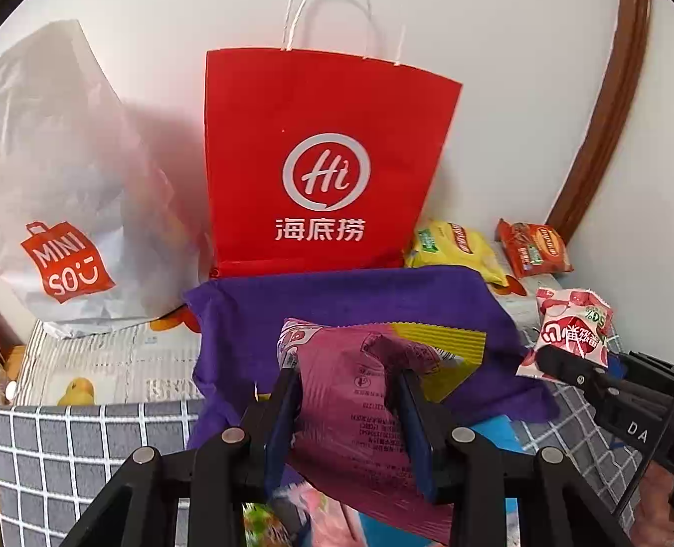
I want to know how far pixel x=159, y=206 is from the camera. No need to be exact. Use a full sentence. Looking through the camera, pixel x=159, y=206 is about 25cm away.
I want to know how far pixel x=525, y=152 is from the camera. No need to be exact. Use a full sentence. Looking through the camera, pixel x=525, y=152 is about 46cm away.
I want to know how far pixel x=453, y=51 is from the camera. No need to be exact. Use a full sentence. Looking through the camera, pixel x=453, y=51 is about 31cm away.
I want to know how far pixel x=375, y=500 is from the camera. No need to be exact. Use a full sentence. Looking through the camera, pixel x=375, y=500 is about 9cm away.
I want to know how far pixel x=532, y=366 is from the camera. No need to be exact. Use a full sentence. Looking through the camera, pixel x=532, y=366 is about 17cm away.
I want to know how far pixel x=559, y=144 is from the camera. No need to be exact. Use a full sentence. Looking through the camera, pixel x=559, y=144 is about 46cm away.
